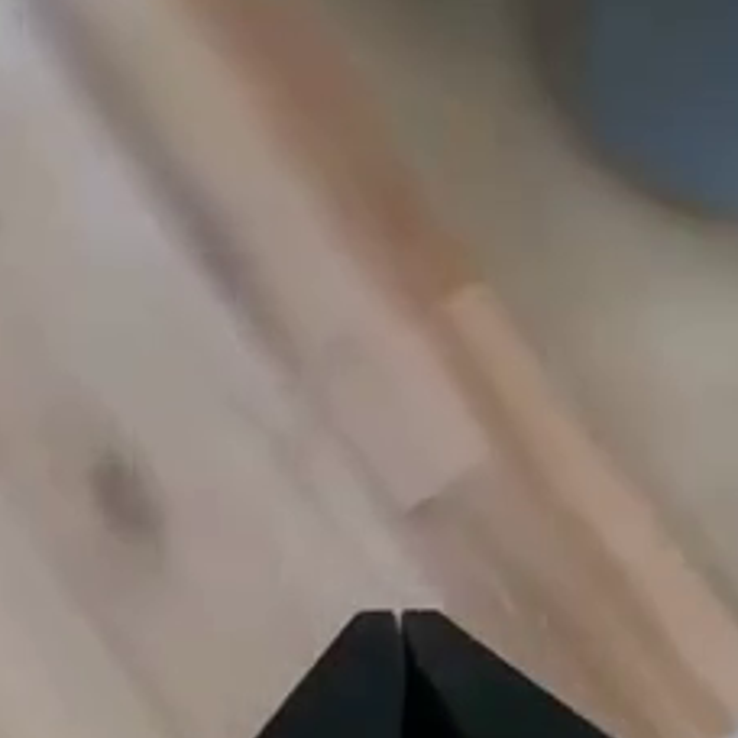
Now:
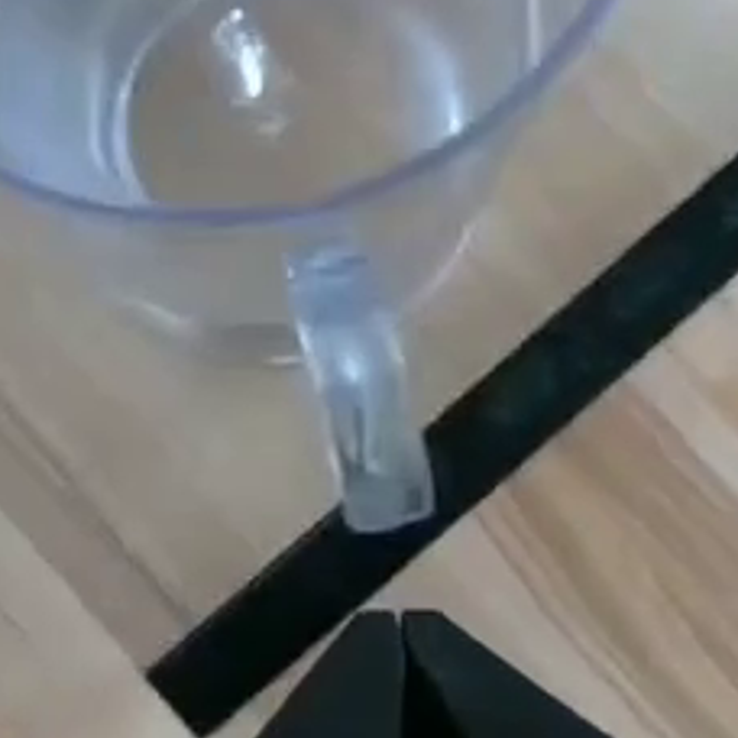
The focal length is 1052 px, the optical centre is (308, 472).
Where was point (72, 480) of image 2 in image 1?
[549, 642]
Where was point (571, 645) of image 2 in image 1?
out of view
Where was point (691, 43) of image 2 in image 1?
out of view
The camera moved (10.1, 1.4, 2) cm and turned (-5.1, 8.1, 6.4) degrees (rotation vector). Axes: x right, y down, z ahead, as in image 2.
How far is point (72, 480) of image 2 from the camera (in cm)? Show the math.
In image 1: (549, 642)
Lens distortion: small
Without the rotation = (549, 642) rotated by (5.1, -8.1, -6.4) degrees = (407, 526)
Shift in x = 407 − 72 = 335 px
Pixels from centre = 407 − 308 = 99 px
Depth = (focal length × move right − pixels from centre × move ahead) / shift = (1052 × 10.1 − 99 × 2) / 335 = (10625.2 − 198) / 335 = 10427.2 / 335 = 31.1 cm
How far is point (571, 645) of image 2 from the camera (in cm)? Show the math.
In image 1: out of view, so can't triangulate
Estimated depth ≈ 30.2 cm
